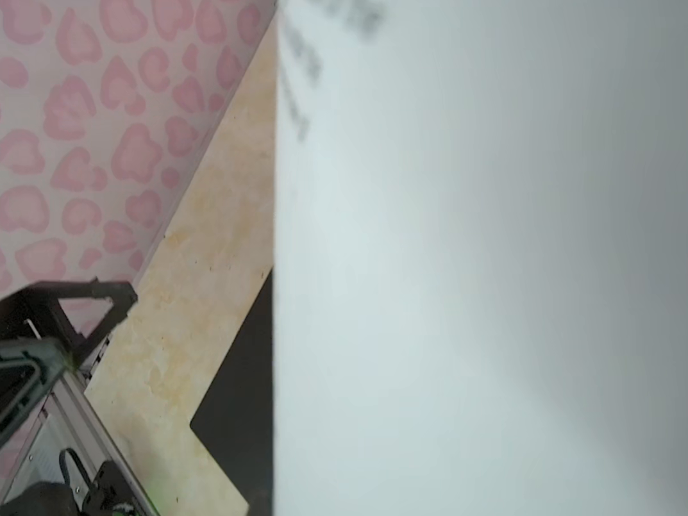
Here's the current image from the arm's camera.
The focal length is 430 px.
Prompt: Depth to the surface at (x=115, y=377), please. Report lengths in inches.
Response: Approximately 22.5 in

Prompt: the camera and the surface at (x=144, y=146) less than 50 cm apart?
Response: No

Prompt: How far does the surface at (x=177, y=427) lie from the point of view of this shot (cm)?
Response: Approximately 48.7 cm

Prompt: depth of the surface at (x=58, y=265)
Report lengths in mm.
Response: Approximately 606 mm

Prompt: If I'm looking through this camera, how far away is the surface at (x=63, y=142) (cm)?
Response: Approximately 56.6 cm

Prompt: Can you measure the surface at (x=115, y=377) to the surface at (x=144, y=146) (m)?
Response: Approximately 0.343 m

